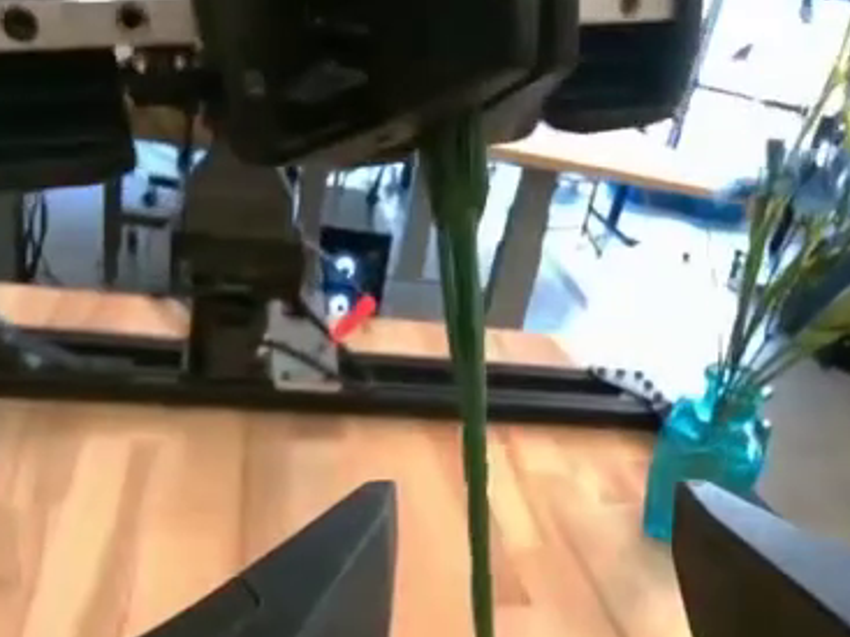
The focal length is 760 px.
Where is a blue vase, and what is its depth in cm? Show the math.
Location: (714, 436)
Edges: (656, 448), (760, 472)
Span in the image = sqrt((760 - 656)^2 + (472 - 448)^2) = 107 px
Actual span ≈ 6.7 cm
Distance = focal length * actual span / span in the image = 760 * 6.7 / 107 = 47.6 cm
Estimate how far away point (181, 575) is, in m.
0.408
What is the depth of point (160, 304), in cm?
67.7
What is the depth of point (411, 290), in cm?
288.5
